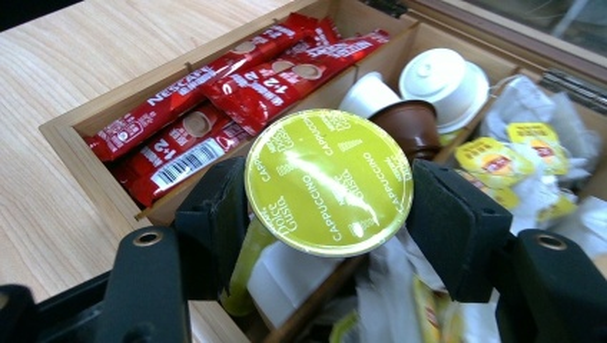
The range from the camera to point x=461, y=146 is 6.8 inches.
The distance from the camera to the yellow-lidded capsule at x=329, y=182 is 3.3 inches.
Comparing how far point x=46, y=116 and point x=338, y=63 are from the camera, the nearer is point x=338, y=63.
Seen from the camera, point x=362, y=267 lies at a depth of 5.1 inches.
The distance between the lens and point x=277, y=112 is 6.0 inches.
